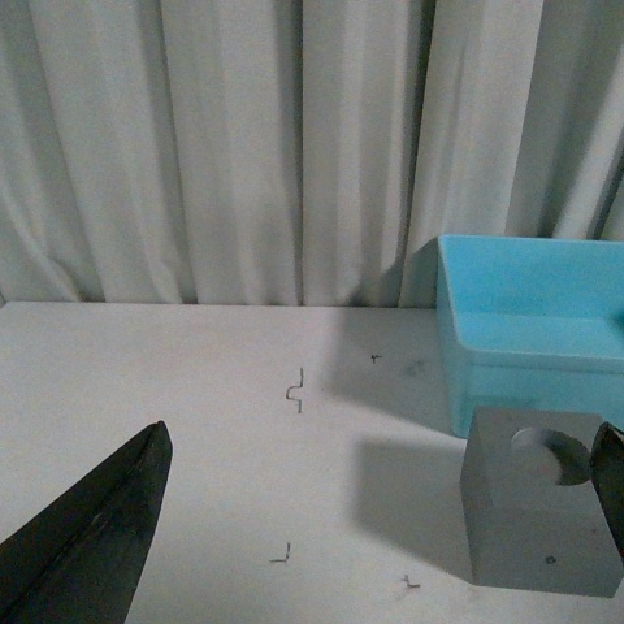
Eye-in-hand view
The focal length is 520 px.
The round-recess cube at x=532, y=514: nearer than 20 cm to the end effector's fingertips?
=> no
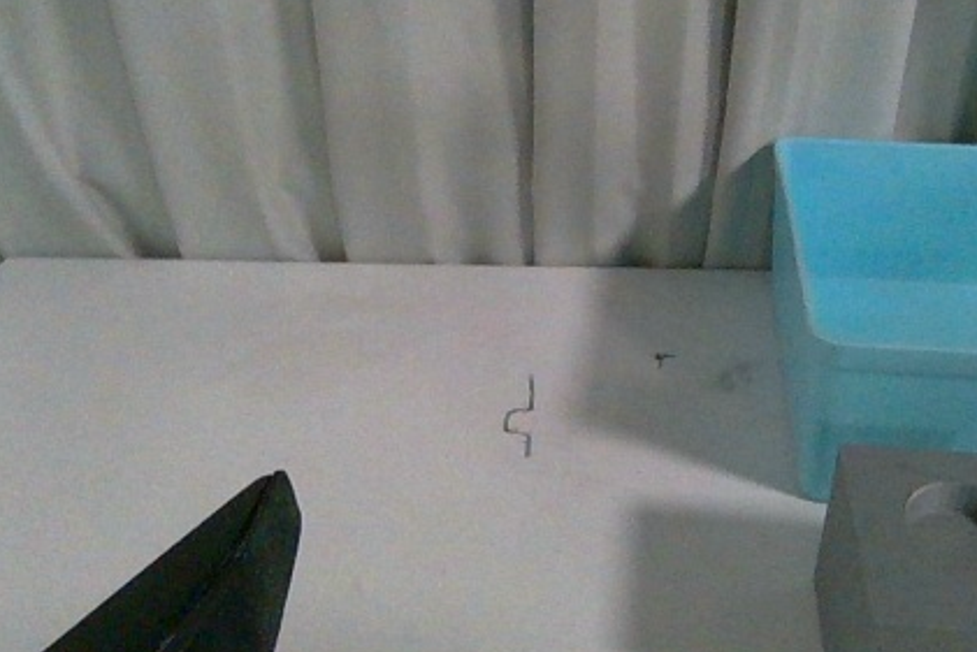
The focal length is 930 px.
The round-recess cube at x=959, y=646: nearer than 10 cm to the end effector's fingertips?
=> no
